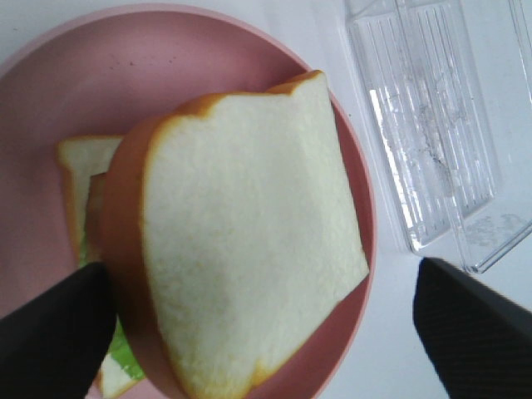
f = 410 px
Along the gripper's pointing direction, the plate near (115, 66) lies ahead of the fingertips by 9 centimetres.
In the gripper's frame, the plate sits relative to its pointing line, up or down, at 5 centimetres up.
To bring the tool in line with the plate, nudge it left.
